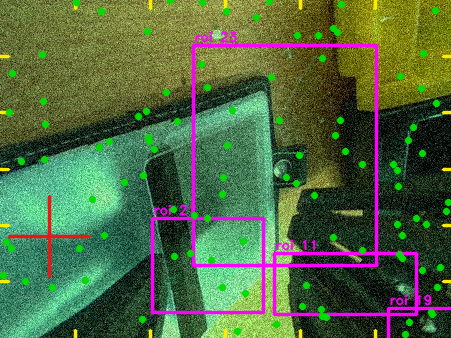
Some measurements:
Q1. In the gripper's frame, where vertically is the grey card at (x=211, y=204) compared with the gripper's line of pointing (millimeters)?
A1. up: 13

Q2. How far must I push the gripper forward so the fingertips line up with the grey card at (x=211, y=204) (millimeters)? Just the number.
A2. 23

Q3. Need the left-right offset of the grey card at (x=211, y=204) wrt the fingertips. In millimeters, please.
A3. left: 6

